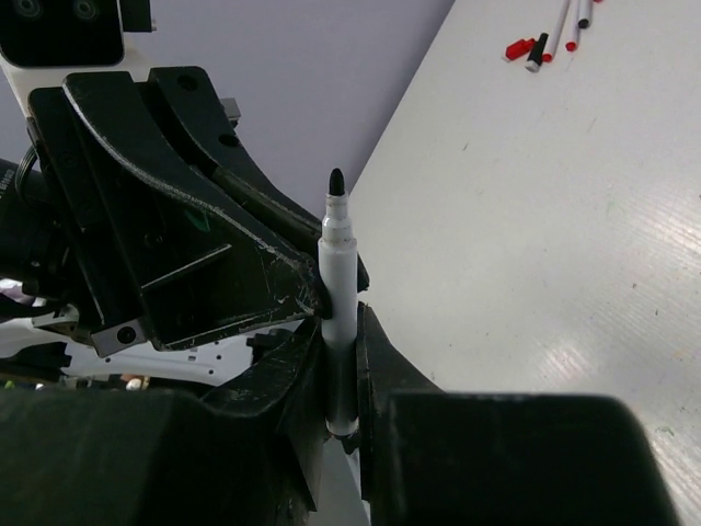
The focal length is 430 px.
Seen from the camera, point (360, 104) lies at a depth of 72 centimetres.
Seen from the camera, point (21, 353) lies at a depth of 42 centimetres.
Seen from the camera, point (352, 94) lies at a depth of 71 centimetres.
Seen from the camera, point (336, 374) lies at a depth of 11 centimetres.
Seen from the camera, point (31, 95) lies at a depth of 14 centimetres.
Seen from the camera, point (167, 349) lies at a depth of 15 centimetres.
